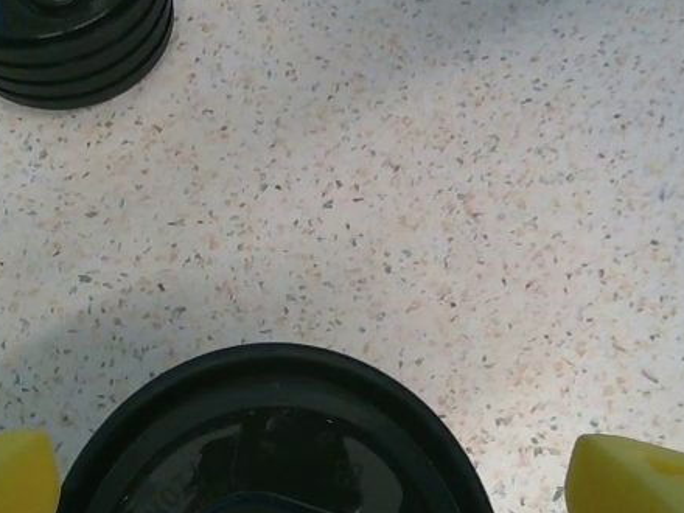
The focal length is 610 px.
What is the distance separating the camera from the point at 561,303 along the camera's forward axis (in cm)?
23.2

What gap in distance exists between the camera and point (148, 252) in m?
0.228

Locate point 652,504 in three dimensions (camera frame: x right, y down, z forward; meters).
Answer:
(0.037, 0.030, 0.075)

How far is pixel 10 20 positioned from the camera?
210 mm

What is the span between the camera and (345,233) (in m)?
0.235

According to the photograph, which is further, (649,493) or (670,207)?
(670,207)

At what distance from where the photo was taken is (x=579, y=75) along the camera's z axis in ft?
0.871

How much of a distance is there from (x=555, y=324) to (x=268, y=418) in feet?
0.452

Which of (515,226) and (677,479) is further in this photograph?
(515,226)

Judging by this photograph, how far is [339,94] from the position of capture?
0.256 meters

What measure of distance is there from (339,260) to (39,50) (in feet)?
0.420

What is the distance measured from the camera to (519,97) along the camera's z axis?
0.853 ft

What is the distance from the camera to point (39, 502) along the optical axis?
87 mm

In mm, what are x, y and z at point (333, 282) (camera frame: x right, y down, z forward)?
(-4, 10, 229)

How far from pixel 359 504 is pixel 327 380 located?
0.026 m

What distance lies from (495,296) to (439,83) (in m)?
0.095

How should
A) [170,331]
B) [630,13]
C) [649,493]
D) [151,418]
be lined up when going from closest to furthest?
1. [649,493]
2. [151,418]
3. [170,331]
4. [630,13]

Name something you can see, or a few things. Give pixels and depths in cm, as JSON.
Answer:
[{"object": "speckled table", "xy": [504, 103], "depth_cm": 25.9}]
